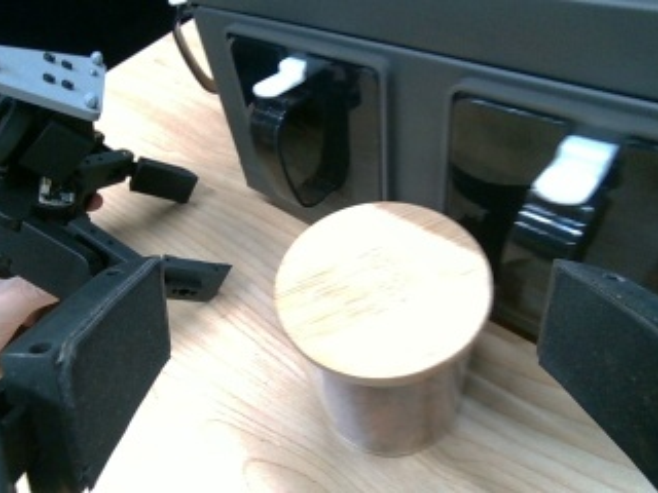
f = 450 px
> The pale wooden lid at (385,284) width?
approx. 65 mm
> Where along the depth axis is the pale wooden lid at (385,284), counting from the camera?
approx. 140 mm
